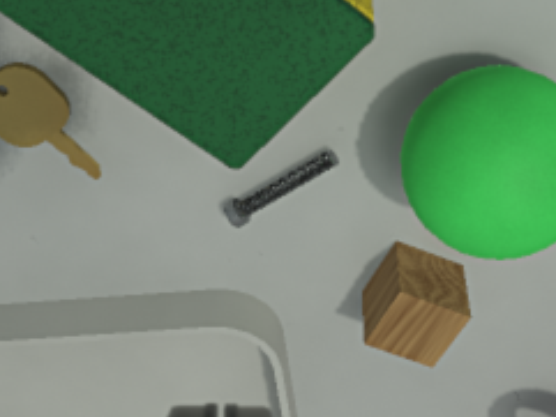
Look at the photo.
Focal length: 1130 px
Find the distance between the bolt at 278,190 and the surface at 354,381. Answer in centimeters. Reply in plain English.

A string stretched from the bolt at 278,190 to the surface at 354,381 would measure 10.0 centimeters.

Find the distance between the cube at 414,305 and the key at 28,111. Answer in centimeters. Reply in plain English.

A string stretched from the cube at 414,305 to the key at 28,111 would measure 13.8 centimeters.

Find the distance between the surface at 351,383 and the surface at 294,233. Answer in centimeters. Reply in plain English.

A string stretched from the surface at 351,383 to the surface at 294,233 would measure 7.6 centimeters.

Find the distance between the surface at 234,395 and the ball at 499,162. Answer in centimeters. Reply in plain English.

A string stretched from the surface at 234,395 to the ball at 499,162 would measure 17.2 centimeters.

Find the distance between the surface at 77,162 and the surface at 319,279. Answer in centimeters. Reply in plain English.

A string stretched from the surface at 77,162 to the surface at 319,279 would measure 9.5 centimeters.

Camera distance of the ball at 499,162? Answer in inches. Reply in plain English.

The ball at 499,162 appears at a camera distance of 11.8 inches.

